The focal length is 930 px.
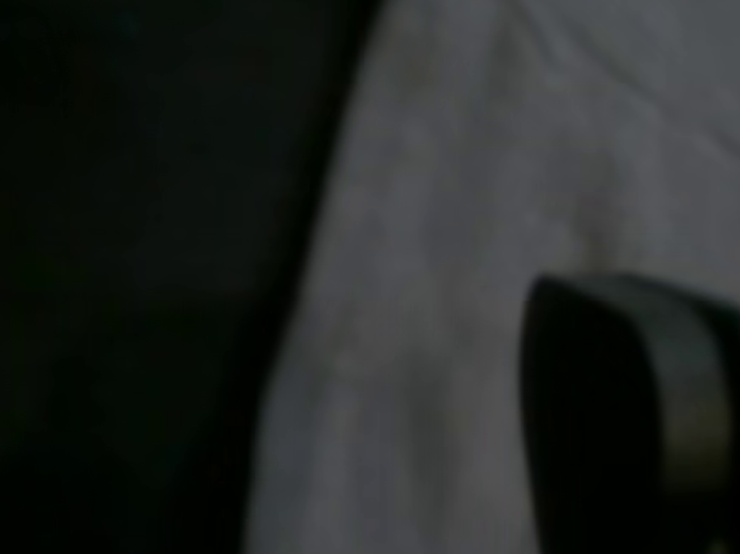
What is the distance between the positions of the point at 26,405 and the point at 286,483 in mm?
42

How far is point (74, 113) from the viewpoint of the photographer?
0.128m

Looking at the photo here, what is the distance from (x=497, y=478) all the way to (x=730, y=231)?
0.232 ft

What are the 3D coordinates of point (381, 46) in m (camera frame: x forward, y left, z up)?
(0.150, -0.001, 0.036)

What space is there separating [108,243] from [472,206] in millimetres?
61

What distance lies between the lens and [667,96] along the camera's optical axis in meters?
0.180

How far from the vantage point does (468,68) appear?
158 millimetres

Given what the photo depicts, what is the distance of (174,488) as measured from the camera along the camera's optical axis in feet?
0.439

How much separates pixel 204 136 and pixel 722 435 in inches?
3.36

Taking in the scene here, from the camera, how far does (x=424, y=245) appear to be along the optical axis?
6.06 inches

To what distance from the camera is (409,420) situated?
15.2 cm

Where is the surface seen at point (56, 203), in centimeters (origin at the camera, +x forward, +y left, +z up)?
(12.7, 4.4, 1.0)

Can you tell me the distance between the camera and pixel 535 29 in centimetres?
16.5

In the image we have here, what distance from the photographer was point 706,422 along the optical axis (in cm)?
7.9

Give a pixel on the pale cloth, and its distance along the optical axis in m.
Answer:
(698, 99), 0.185 m
